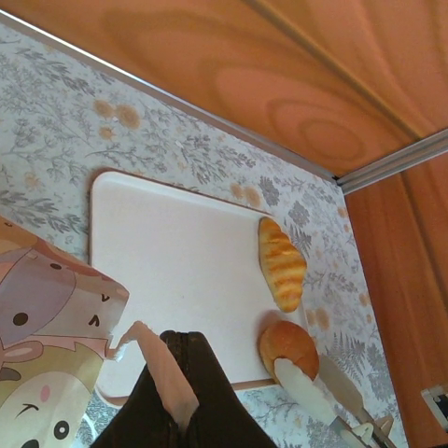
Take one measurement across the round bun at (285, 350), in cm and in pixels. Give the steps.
Real span ≈ 7.5 cm
Edges: (261, 353), (315, 348)
Apparent span = √((315 - 261)² + (353 - 348)²) = 54 px
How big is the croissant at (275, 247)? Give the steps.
Real span ≈ 14.9 cm
Edges: (262, 218), (299, 302)
Apparent span = √((299 - 262)² + (302 - 218)²) = 92 px
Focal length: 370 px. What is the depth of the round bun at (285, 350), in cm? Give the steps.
Depth = focal length × real span / apparent span = 370 × 7.5 / 54 = 51.4 cm
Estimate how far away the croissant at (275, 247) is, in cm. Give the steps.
Depth = focal length × real span / apparent span = 370 × 14.9 / 92 = 59.9 cm
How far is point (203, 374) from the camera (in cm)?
7.0
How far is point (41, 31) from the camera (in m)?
0.486
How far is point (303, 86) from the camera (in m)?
0.646
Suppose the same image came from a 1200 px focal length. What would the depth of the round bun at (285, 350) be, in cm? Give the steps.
Depth = focal length × real span / apparent span = 1200 × 7.5 / 54 = 166.7 cm
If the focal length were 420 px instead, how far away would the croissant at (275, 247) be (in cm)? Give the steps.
Depth = focal length × real span / apparent span = 420 × 14.9 / 92 = 68.0 cm
